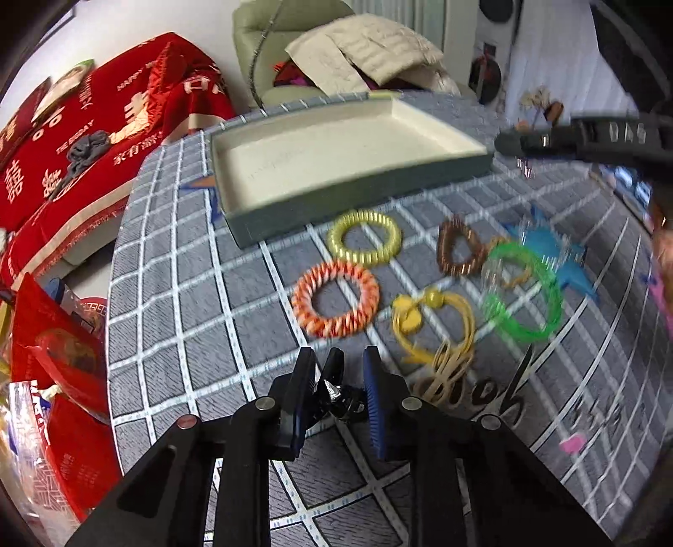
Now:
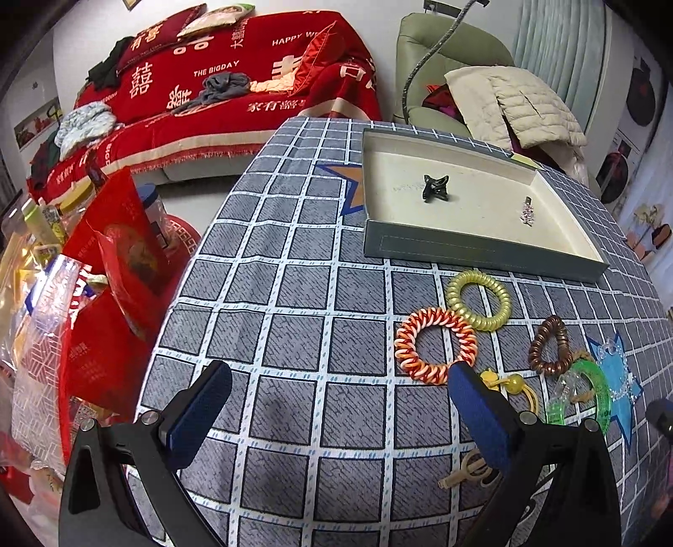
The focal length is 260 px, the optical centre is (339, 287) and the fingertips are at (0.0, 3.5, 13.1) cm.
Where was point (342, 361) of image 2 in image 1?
[255, 353]
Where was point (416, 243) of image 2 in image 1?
[282, 215]
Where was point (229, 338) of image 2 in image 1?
[159, 381]
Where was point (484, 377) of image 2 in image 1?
[397, 305]
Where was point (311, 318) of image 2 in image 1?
[214, 328]
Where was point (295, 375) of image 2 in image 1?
[222, 385]
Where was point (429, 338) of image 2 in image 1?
[327, 294]
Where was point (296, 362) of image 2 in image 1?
[218, 373]
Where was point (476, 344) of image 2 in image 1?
[376, 279]
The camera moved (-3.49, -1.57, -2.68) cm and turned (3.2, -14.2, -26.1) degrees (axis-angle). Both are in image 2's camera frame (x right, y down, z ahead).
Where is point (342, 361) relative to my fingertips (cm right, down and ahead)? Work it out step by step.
In image 1: (255, 353)
Lens distortion: too large to triangulate
Depth ≈ 15.0 cm
Right of the camera = (x - centre x) * depth / focal length = (342 - 339) * 15.0 / 260 = 0.2 cm
Down from the camera = (y - centre y) * depth / focal length = (361 - 287) * 15.0 / 260 = 4.3 cm
Offset = (right, down, depth) - fingertips = (0.2, 4.3, 15.0) - (0.0, 3.5, 13.1) = (0.2, 0.8, 1.9) cm
Between the fingers? no
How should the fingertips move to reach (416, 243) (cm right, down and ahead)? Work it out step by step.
In image 1: (282, 215)
Lens distortion: too large to triangulate
Depth ≈ 18.4 cm
Right of the camera ≈ 5.7 cm
Down from the camera ≈ -3.3 cm
Offset = (right, down, depth) - fingertips = (5.7, -3.3, 18.4) - (0.0, 3.5, 13.1) = (5.7, -6.8, 5.3) cm
Between the fingers? no
